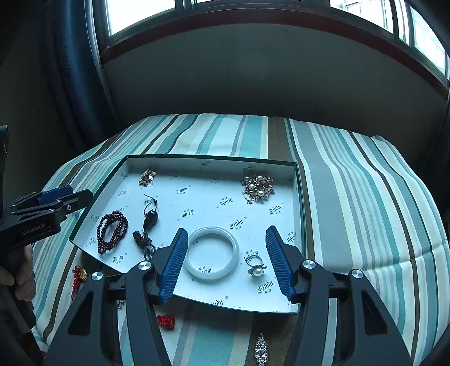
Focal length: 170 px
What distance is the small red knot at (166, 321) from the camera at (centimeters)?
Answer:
13.8 centimeters
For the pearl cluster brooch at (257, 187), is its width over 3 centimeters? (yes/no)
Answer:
Yes
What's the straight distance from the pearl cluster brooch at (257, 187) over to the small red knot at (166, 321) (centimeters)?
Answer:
22.1 centimeters
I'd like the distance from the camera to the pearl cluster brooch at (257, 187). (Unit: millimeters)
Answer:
259 millimeters
